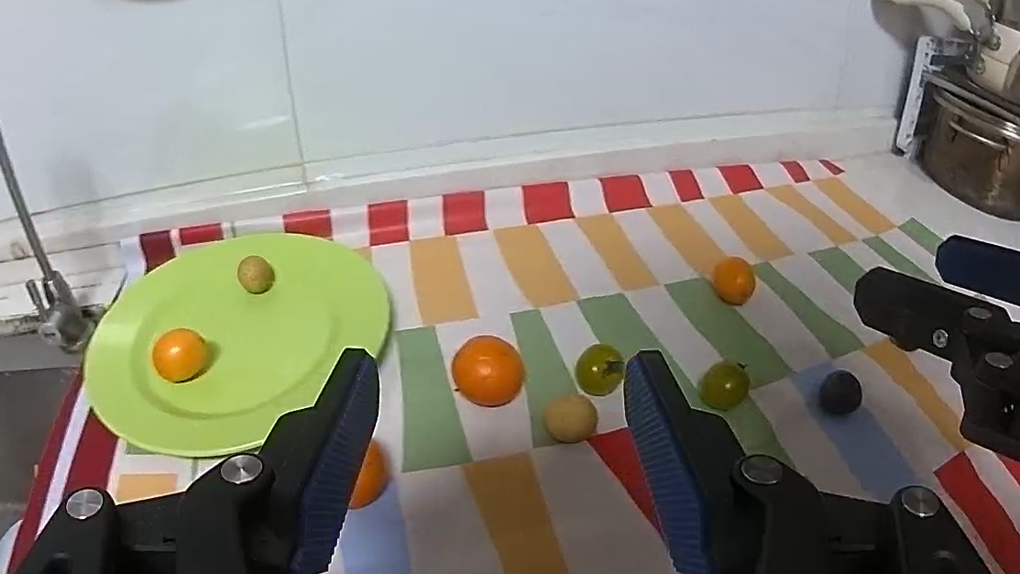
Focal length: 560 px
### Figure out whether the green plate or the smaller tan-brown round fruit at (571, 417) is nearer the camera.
The smaller tan-brown round fruit.

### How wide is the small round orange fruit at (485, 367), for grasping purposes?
39 millimetres.

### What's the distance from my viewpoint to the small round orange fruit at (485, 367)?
292 millimetres.

